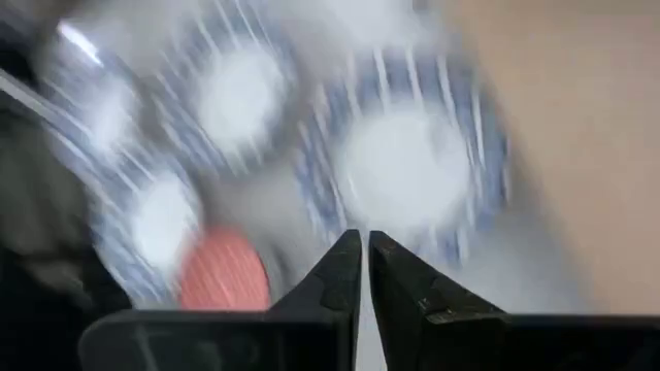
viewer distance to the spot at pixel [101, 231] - 43.5 centimetres
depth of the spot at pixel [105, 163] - 45.9 centimetres
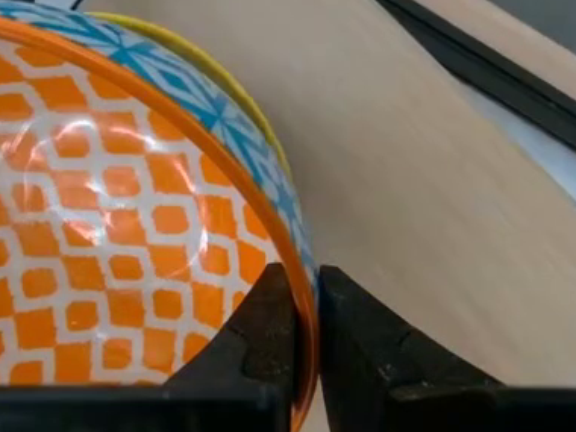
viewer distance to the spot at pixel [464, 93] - 16.9 centimetres
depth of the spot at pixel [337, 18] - 16.8 centimetres
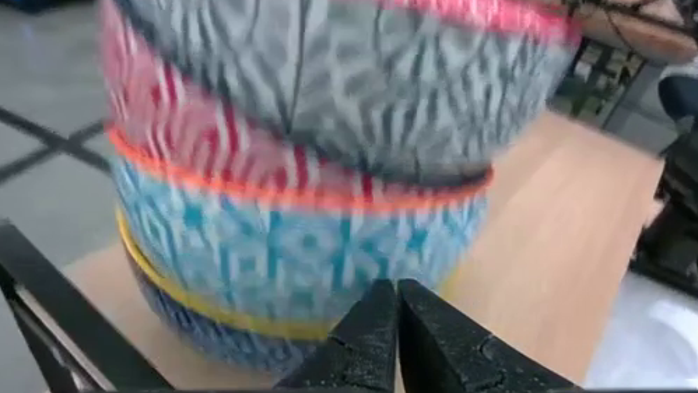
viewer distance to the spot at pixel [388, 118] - 9.2 centimetres
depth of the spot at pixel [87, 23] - 278.8 centimetres
